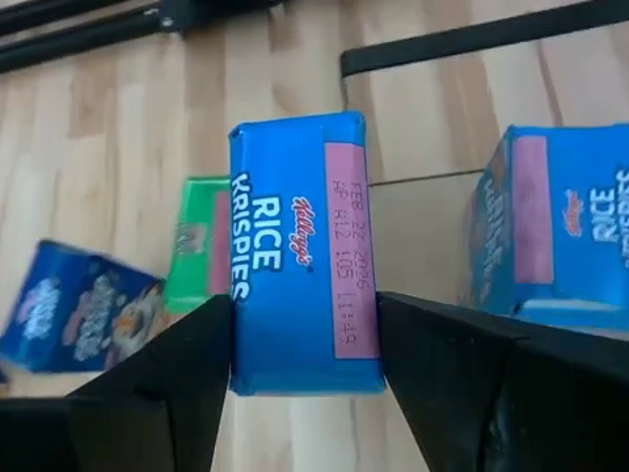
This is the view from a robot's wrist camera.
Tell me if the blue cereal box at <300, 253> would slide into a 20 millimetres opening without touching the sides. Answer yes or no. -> No.
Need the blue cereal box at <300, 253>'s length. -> Approx. 69 millimetres.
